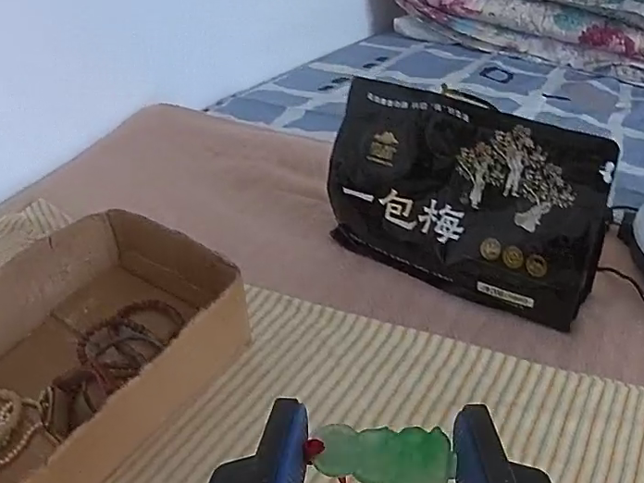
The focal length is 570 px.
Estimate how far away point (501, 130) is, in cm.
40.9
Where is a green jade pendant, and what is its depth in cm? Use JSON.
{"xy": [412, 462], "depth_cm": 11.7}
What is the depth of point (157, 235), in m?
0.426
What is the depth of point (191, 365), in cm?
35.2
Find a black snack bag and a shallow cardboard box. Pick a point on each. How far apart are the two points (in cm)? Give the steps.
Black snack bag: pixel (484, 203), depth ≈ 43.8 cm
Shallow cardboard box: pixel (10, 332), depth ≈ 38.7 cm
Difference across the image ≈ 38.8 cm
Depth difference = 43.8 - 38.7 = 5.1 cm
Total distance = sqrt(difference across the image^2 + depth difference^2) = sqrt(38.8^2 + 5.1^2) = 39.1 cm
